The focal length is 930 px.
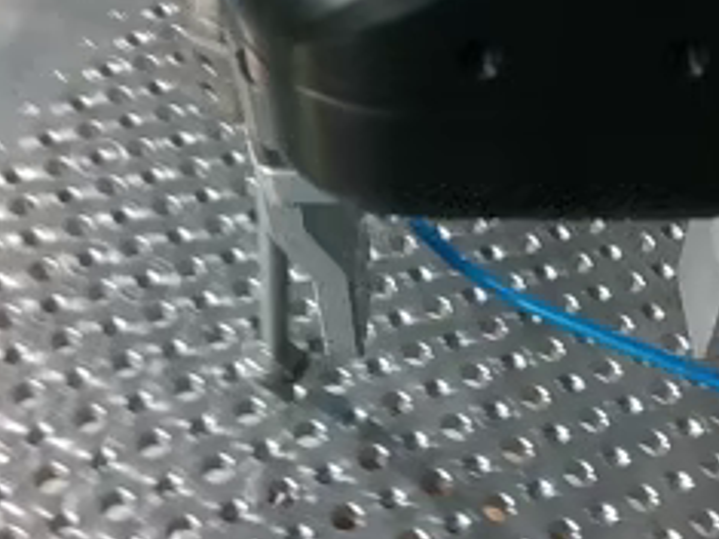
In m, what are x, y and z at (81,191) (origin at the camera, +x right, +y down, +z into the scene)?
(-0.094, -0.027, 0.332)

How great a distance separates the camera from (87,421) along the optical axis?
11.07 inches

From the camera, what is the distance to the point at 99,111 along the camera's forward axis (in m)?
0.35

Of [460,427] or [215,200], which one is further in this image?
[215,200]

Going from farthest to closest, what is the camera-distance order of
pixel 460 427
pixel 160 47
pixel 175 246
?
pixel 160 47 → pixel 175 246 → pixel 460 427

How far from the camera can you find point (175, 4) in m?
0.39

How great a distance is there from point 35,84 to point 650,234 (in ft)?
0.77

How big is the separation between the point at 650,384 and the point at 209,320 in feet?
0.47

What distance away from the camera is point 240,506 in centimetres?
26.9

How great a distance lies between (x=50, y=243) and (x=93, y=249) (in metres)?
0.01

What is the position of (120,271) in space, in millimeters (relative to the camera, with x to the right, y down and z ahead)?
(-77, 1, 313)

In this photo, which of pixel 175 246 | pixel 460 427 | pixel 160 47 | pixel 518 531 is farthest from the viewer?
pixel 160 47

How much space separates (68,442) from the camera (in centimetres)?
27.7

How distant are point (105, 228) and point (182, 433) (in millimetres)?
82

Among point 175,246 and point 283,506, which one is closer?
point 283,506

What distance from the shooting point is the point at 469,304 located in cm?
31.3

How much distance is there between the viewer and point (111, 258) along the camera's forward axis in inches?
12.44

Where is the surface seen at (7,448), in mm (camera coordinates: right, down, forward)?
(-98, 51, 275)

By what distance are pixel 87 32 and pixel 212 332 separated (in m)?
0.15

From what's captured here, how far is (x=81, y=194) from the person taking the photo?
1.088ft

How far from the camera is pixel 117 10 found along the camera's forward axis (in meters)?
0.39

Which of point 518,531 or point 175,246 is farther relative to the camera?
point 175,246

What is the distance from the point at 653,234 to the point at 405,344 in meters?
0.11
